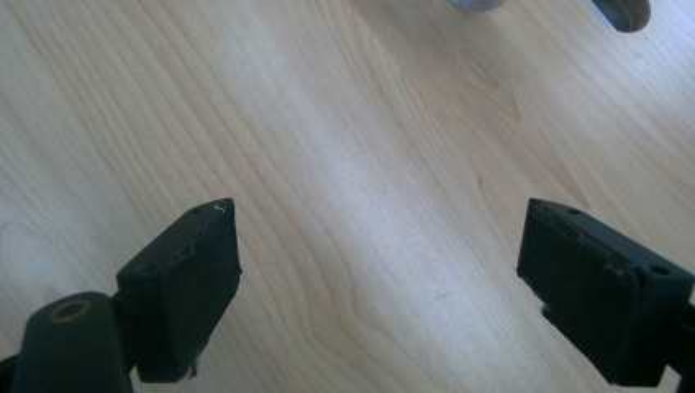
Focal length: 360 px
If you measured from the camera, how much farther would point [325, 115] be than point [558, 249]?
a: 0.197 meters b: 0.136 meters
b: 0.136 meters
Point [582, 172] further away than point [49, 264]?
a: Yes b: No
a: Yes
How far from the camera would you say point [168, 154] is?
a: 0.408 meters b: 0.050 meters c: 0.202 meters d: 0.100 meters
c: 0.202 meters
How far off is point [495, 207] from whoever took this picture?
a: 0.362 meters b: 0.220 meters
b: 0.220 meters
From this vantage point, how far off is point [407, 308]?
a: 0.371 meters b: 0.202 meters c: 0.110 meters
b: 0.202 meters
